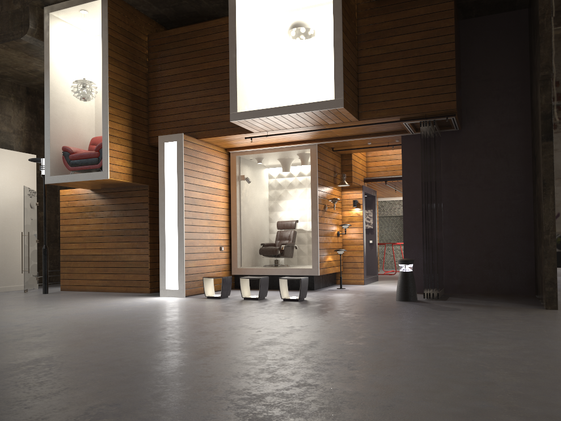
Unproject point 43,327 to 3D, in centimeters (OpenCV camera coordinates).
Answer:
(-283, 140, 598)

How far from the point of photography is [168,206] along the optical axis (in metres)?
9.59

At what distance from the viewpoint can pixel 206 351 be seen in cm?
445

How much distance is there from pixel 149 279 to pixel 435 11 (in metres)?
7.24

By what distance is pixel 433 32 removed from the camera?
8292 mm

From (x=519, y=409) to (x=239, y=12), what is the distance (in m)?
7.83

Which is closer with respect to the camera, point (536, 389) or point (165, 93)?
point (536, 389)

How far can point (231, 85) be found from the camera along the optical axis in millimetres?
8666

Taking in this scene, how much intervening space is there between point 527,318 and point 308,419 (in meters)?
4.48

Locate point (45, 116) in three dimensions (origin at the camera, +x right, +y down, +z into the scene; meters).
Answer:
(-4.63, -1.86, 10.06)

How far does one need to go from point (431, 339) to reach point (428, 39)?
5.40 m

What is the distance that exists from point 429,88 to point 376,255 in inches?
215

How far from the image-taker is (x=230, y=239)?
11051 mm

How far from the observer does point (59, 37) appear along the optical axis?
10356 millimetres

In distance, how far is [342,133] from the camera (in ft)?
31.7

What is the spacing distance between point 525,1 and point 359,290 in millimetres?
6016

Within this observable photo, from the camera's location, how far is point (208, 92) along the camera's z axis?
392 inches

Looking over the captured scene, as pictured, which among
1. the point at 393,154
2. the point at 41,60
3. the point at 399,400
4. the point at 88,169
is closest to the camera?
the point at 399,400

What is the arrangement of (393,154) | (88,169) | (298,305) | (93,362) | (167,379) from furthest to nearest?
(393,154) → (88,169) → (298,305) → (93,362) → (167,379)

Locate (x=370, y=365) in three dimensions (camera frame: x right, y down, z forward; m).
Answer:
(0.69, 1.20, 3.82)

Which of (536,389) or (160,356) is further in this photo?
(160,356)

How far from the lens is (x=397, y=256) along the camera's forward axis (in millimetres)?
18973

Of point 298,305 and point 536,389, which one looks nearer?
point 536,389
